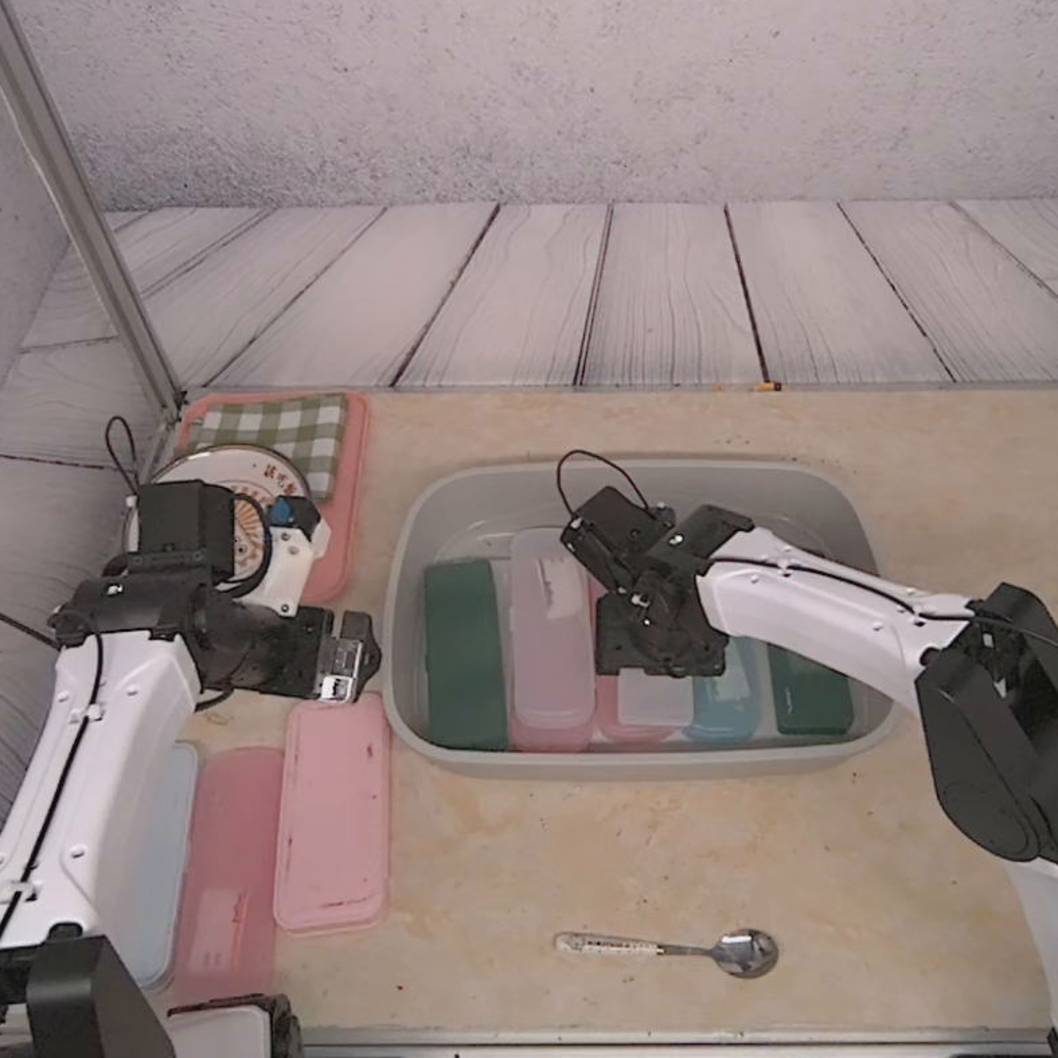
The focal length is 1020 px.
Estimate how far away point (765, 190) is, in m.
1.071
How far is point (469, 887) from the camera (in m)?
0.855
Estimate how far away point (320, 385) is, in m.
1.268
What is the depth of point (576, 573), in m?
1.017
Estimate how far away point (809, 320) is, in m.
1.197
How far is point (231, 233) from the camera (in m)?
1.108
